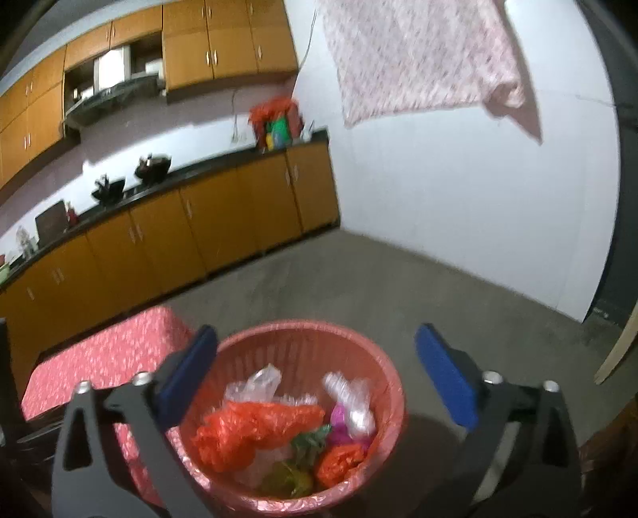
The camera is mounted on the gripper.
Question: Which one is farther, camera-wise: the spot at 141,165 or the orange plastic bag near 255,426?
Answer: the spot at 141,165

Question: Of the spot at 353,183 and the spot at 483,209, which has the smaller depth?
Answer: the spot at 483,209

Question: Which one is deeper in the image, the spot at 292,381 or the spot at 344,101?
Answer: the spot at 344,101

Question: Report the depth value at the spot at 144,349.
Answer: 34.0 cm

